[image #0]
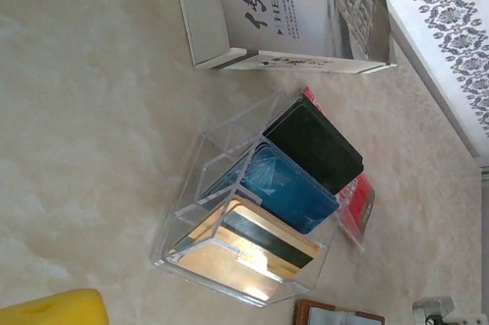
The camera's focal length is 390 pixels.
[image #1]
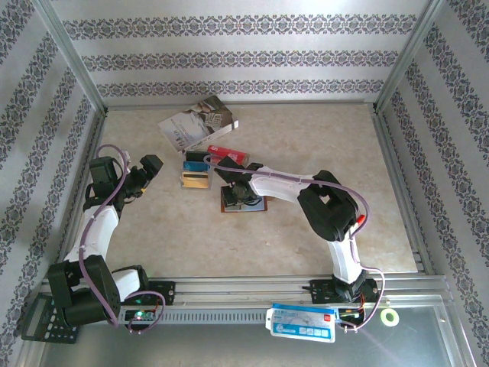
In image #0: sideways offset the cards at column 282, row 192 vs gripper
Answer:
1.0 centimeters to the left or so.
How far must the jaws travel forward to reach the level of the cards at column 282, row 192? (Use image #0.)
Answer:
Looks like 15.4 centimeters.
